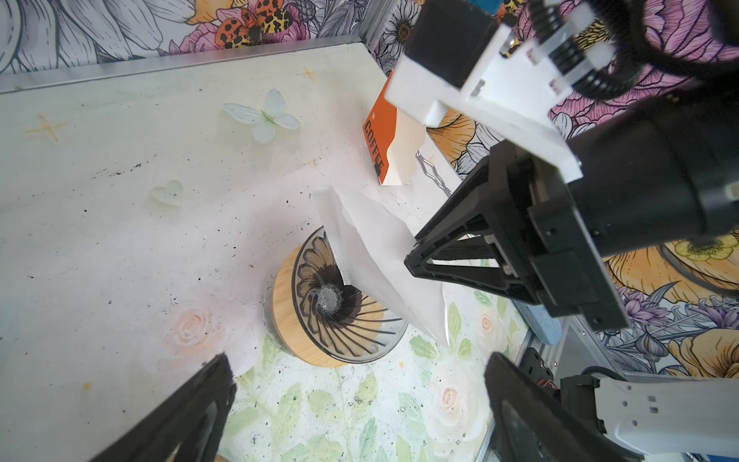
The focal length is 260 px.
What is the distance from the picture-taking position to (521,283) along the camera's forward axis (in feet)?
0.449

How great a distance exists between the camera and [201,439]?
3.16 inches

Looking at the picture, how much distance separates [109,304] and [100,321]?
16mm

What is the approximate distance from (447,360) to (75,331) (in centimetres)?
46.1

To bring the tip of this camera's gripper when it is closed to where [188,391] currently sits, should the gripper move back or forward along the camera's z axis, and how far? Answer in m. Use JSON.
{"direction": "back", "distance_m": 0.018}

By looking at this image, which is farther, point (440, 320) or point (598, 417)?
point (598, 417)

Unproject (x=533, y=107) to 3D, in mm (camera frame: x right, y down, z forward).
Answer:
(78, -48, 117)

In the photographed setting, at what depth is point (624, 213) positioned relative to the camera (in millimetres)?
107

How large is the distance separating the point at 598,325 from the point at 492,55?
114mm

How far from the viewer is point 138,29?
362 millimetres

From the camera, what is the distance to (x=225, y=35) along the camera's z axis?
45.0 cm

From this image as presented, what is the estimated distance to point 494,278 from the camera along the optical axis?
153mm

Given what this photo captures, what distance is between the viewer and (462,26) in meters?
0.104

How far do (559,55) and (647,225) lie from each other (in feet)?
0.242

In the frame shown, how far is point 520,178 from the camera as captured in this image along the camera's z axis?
12.6cm

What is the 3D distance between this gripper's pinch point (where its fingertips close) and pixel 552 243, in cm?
8.7

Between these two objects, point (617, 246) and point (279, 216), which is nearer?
point (617, 246)

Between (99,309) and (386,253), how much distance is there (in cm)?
29.8

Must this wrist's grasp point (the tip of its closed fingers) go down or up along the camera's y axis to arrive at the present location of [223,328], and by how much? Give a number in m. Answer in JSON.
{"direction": "down", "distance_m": 0.065}

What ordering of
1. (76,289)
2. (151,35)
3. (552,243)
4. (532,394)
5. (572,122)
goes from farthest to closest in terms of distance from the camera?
(572,122) → (151,35) → (76,289) → (552,243) → (532,394)

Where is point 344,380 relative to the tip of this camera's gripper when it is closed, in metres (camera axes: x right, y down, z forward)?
(-0.020, 0.143, 0.245)

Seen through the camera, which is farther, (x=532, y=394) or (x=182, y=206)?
(x=182, y=206)

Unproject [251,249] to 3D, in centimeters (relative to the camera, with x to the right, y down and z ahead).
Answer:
(-14.5, 3.5, 34.7)

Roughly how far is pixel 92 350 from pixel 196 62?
1.297 feet

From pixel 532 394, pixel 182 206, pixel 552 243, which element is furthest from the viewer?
pixel 182 206

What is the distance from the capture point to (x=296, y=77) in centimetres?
49.6

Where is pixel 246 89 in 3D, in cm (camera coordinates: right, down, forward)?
(-19.0, -20.8, 43.6)
